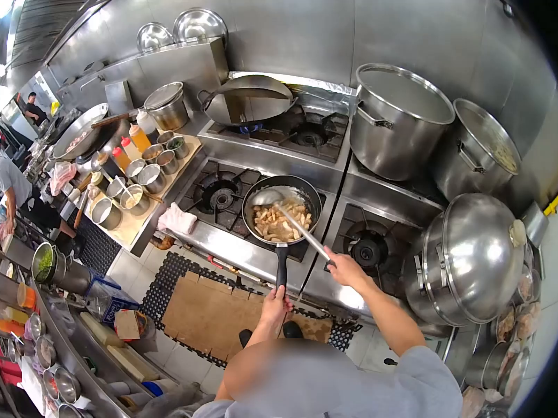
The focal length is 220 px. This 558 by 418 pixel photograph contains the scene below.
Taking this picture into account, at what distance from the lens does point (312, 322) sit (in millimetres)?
1256

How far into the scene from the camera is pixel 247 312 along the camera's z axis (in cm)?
128.3

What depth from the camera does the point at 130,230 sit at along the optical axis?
770 millimetres

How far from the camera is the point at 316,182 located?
95.0 cm

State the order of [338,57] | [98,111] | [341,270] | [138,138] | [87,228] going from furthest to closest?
1. [87,228]
2. [98,111]
3. [138,138]
4. [338,57]
5. [341,270]

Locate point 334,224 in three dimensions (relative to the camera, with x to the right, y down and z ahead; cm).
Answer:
(22.3, 6.0, 84.0)

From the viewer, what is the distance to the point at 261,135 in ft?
2.905

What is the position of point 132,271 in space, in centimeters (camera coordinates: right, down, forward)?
(-122.4, 53.6, 146.8)

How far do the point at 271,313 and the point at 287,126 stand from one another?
747 mm

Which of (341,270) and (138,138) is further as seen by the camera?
(138,138)

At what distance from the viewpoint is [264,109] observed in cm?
116.4

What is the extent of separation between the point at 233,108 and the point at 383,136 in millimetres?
877

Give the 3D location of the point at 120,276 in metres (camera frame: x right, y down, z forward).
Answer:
(-1.364, 0.598, 1.447)

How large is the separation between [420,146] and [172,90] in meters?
1.209

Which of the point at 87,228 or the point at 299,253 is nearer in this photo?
the point at 299,253

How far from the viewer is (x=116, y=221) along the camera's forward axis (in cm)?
79.5

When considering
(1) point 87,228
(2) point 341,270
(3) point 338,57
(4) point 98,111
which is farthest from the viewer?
(1) point 87,228

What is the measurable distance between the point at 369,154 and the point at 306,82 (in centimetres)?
43.3

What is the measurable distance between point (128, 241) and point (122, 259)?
3.763 ft

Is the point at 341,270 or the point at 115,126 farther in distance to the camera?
the point at 115,126

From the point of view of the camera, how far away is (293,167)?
3.087ft

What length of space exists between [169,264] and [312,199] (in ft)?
4.177

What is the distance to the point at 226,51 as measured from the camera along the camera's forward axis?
0.890 m
